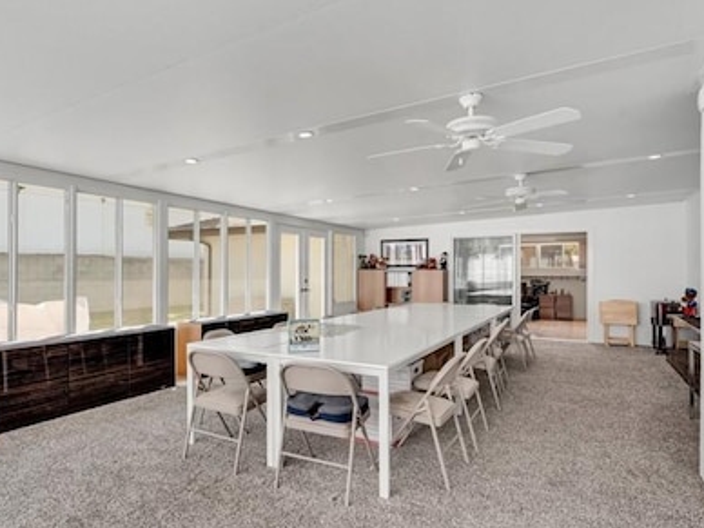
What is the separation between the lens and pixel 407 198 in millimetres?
6925

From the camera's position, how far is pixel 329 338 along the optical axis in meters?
3.75

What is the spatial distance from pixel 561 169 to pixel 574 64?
2.94 m

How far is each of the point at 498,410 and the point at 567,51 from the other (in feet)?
10.4

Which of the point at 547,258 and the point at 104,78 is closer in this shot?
the point at 104,78

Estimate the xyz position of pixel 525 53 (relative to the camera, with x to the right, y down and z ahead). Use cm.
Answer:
(85, -107, 243)

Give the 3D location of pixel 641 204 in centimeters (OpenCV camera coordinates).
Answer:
(481, -101, 838)

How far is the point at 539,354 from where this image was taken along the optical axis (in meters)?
7.52

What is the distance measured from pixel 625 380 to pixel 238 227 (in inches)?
227

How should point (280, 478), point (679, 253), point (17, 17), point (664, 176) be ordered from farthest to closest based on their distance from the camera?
1. point (679, 253)
2. point (664, 176)
3. point (280, 478)
4. point (17, 17)

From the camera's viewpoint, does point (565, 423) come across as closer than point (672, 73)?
No

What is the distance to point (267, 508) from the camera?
2.50m

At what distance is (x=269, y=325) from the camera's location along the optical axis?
7370 millimetres

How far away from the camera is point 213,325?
610 centimetres

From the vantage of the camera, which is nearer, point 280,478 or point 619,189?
point 280,478

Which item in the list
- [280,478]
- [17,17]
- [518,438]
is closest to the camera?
[17,17]

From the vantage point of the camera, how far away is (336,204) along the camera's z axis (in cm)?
727

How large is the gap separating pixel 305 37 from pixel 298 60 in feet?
0.83

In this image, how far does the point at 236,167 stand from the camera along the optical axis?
4697mm

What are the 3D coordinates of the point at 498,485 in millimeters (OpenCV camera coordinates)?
(871, 1366, 2921)

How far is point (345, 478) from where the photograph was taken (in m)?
2.94

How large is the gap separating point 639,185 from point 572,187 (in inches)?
35.1

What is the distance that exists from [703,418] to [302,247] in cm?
703
